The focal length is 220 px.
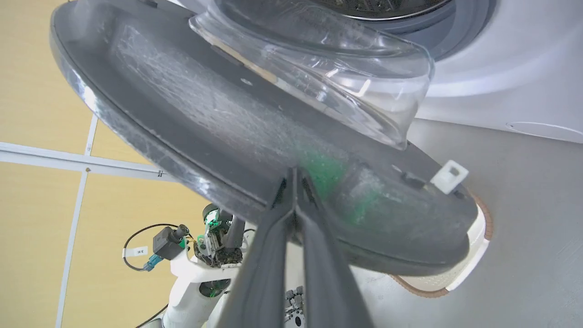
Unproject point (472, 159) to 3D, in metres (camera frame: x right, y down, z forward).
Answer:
(0.439, -0.005, 0.531)

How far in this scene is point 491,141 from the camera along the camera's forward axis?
1.667 feet

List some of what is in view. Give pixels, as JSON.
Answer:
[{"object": "bulging clear glass bowl", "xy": [318, 91]}]

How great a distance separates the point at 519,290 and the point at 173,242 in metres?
0.660

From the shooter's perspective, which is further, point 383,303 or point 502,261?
point 383,303

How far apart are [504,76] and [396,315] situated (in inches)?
24.50

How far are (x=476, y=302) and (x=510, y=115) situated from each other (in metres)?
0.409

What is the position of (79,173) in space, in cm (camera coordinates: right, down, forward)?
(-87.2, 5.2, 89.1)

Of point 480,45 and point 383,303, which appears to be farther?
point 383,303

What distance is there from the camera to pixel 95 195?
93.0 centimetres

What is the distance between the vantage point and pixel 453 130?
1.866 ft

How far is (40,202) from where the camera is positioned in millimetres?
797

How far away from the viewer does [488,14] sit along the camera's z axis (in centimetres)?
19.8

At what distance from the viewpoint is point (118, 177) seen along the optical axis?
971 millimetres

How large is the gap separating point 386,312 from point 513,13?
0.713 metres

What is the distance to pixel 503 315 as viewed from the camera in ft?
1.432

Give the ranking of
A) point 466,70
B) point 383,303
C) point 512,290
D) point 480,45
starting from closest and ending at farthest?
point 480,45 < point 466,70 < point 512,290 < point 383,303

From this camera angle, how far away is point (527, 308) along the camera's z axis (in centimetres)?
41.0
